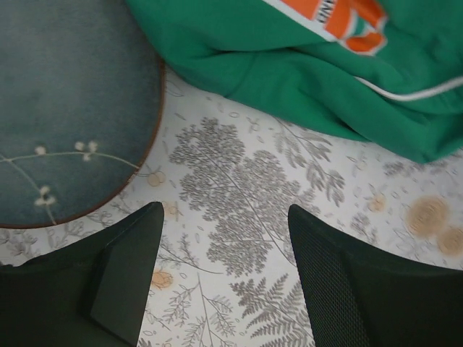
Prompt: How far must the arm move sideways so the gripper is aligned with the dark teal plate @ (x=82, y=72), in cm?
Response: 10.2 cm left

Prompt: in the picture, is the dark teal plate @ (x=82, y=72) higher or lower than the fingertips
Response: Higher

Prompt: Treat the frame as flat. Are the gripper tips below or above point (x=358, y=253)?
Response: Above

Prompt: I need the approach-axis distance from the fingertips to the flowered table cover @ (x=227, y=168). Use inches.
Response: 2.9 in

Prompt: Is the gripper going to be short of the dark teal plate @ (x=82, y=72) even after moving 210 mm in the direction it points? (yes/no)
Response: No

